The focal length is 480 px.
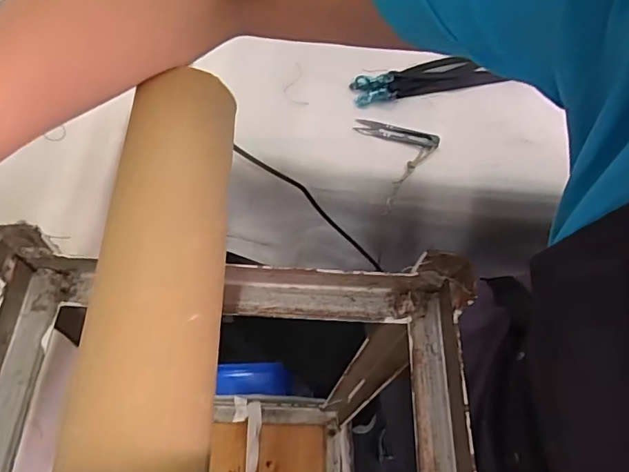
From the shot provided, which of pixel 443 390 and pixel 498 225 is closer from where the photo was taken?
pixel 443 390

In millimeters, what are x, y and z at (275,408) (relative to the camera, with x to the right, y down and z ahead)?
(-57, 253, 708)

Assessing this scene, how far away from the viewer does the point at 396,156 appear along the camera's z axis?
0.592m

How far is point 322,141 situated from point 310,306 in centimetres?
34.4

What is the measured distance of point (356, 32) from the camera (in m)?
0.269

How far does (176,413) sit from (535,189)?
50.8cm

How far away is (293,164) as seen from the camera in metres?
0.591

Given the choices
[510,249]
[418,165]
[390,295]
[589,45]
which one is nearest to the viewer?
[589,45]

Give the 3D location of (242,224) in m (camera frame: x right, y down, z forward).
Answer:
(-0.109, -0.017, 0.730)

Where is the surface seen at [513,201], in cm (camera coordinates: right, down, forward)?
(24.3, -4.2, 59.0)

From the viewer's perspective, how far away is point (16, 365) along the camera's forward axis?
0.278 metres

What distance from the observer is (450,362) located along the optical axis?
0.954 feet

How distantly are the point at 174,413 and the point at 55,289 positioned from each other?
143mm

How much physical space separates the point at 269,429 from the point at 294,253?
0.261 meters

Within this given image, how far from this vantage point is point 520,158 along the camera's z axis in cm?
59.7

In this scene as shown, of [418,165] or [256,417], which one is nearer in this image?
[418,165]

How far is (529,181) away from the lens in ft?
1.910

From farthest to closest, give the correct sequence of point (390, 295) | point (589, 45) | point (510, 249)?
point (510, 249), point (390, 295), point (589, 45)

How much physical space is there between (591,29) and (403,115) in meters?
0.425

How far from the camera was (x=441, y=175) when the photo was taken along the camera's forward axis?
0.582 m

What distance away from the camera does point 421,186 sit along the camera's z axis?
0.579 metres

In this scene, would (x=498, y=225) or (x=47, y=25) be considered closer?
(x=47, y=25)

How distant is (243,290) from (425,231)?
39.5 cm
